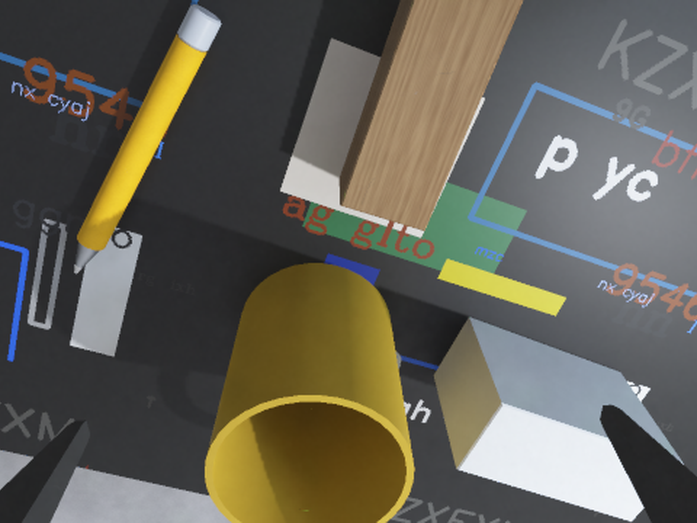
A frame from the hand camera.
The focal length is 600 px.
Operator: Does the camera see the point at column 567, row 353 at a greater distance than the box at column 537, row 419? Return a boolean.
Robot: true
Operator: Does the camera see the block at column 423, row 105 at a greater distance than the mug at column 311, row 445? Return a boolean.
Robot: false
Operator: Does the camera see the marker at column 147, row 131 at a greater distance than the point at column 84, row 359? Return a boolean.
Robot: false
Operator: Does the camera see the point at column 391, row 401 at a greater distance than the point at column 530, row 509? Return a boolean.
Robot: false
